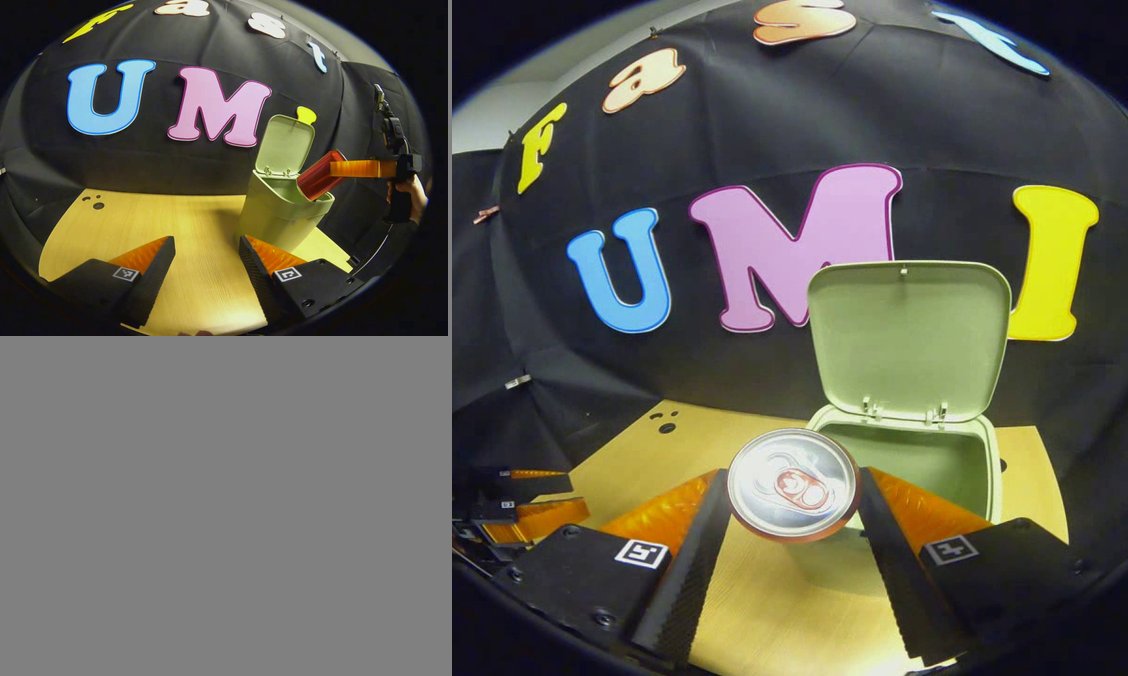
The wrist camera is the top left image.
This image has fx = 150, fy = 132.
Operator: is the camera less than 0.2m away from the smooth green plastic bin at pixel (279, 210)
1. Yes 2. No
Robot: 2
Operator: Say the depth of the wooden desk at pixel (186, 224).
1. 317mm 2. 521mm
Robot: 2
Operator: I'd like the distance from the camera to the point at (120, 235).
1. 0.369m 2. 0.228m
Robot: 1
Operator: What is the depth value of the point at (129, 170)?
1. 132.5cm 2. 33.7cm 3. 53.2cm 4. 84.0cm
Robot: 3
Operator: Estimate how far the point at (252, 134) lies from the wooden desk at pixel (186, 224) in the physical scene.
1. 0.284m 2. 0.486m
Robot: 2
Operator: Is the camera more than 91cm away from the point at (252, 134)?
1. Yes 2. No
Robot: 2
